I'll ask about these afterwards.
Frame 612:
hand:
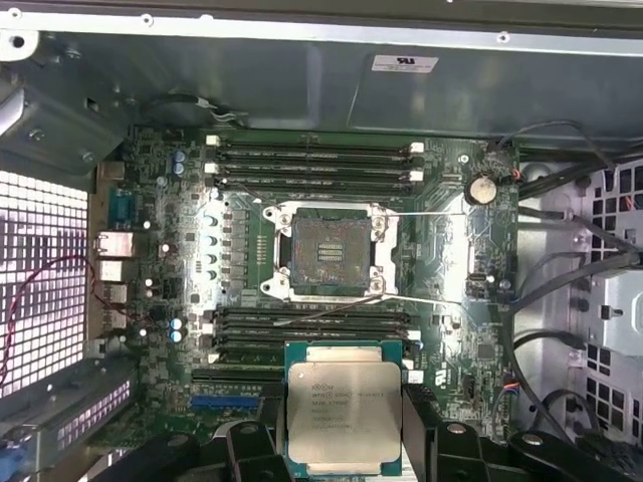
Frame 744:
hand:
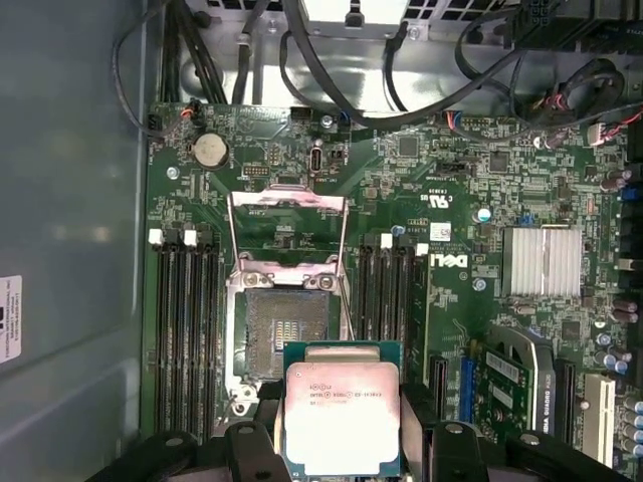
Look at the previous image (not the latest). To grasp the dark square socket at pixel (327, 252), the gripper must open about 0.058 m.
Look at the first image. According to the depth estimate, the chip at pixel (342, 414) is 0.147 m from the camera.
